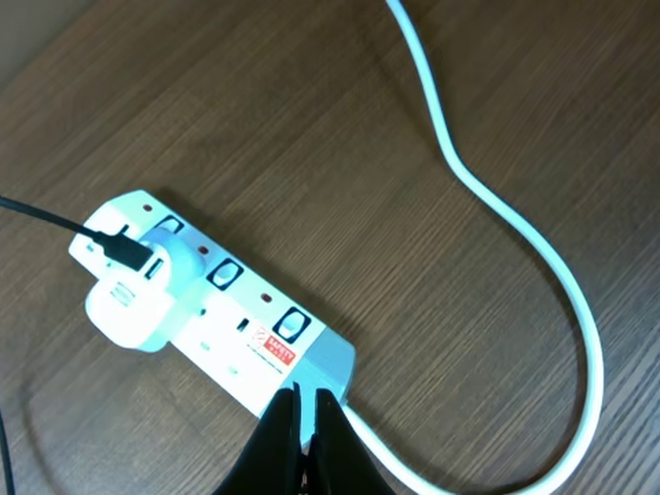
### distance camera the spot at pixel (x=442, y=448)
Reply in plain English.
Around 255mm.

### Depth reading at the spot at pixel (x=293, y=168)? Reply in plain English.
Depth: 320mm.

### Find out if the spot at pixel (x=433, y=223) is farther than 600mm from the camera
No

### Is distance camera to the spot at pixel (x=326, y=228) smaller than 200mm?
No

